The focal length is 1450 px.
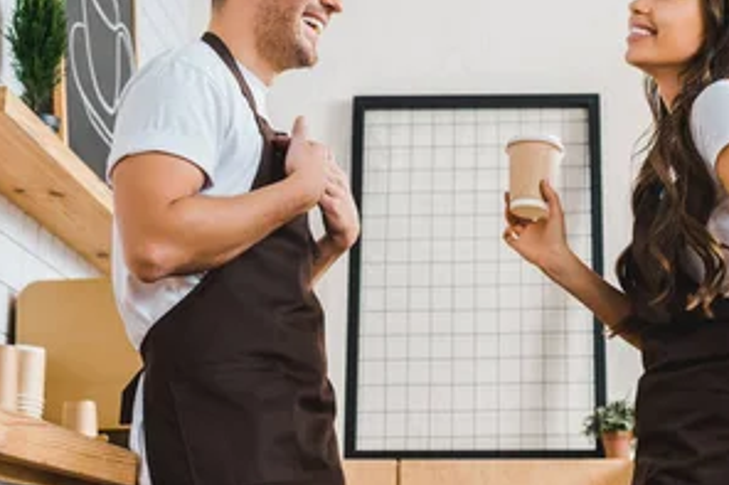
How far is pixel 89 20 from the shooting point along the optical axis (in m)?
3.46

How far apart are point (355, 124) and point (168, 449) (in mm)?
2786

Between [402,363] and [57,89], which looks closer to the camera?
[57,89]

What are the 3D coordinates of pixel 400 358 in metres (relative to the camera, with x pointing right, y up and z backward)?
(0.10, -0.33, -4.16)

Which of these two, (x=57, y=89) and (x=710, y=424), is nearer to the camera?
(x=710, y=424)

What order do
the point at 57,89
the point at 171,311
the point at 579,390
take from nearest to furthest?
the point at 171,311, the point at 57,89, the point at 579,390

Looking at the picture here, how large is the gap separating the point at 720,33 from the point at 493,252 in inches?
90.9

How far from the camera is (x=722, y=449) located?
1638 mm

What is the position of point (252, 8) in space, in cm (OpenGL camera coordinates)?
(-15, 31, -195)

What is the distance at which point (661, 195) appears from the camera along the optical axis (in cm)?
181

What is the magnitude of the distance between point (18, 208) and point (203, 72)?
1.49 metres

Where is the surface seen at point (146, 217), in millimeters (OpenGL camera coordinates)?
(-239, 27, -1618)

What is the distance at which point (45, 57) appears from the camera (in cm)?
293

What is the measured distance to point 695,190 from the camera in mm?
1773

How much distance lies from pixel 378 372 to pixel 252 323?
2538mm

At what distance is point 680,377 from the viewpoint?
171 centimetres

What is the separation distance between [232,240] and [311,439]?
0.80ft

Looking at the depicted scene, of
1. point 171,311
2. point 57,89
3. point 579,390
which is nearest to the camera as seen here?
point 171,311

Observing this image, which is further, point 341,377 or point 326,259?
point 341,377

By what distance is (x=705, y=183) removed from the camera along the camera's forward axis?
5.81ft

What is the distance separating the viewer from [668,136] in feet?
5.93

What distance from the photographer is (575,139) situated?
4268 millimetres

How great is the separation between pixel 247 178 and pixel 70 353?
135cm
